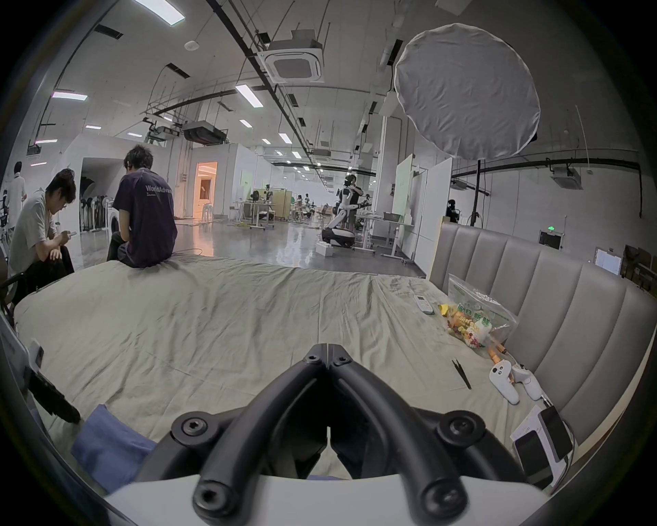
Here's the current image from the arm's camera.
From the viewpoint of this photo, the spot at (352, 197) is 3.90 metres away.
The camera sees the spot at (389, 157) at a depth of 5.20 metres.
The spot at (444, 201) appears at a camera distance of 2.26 metres.
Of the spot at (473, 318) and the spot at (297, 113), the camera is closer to the spot at (473, 318).
